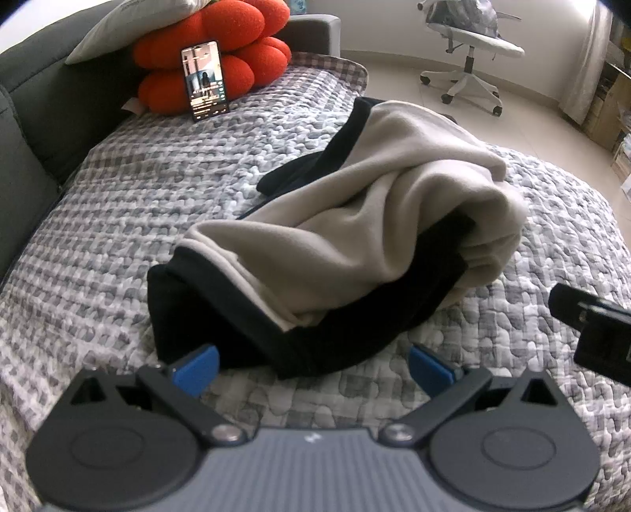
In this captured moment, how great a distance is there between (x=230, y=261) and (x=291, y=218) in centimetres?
5.5

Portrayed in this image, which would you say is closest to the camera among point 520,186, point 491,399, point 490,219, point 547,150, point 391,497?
point 391,497

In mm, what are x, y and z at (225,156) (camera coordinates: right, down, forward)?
(-125, -173, 384)

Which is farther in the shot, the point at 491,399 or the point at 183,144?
the point at 183,144

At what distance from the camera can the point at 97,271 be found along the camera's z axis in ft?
0.97

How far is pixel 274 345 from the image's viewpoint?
0.565 feet

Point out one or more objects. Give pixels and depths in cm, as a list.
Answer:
- phone (205, 80): 43.6 cm
- orange bubble-shaped cushion (221, 51): 44.5 cm
- garment (355, 220): 17.4 cm

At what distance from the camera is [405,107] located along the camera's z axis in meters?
0.19

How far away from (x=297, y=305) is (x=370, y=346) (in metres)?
0.06

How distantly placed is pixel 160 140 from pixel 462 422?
1.893 ft

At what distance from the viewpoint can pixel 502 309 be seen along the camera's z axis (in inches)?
8.64

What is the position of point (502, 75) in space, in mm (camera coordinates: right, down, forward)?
(1458, -1553, 1495)

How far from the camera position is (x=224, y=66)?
0.45 metres

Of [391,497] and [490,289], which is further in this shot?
[490,289]

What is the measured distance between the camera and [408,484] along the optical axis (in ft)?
0.14

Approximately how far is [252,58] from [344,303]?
572 mm

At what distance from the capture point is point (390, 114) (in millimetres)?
188

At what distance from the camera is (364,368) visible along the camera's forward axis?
201 mm
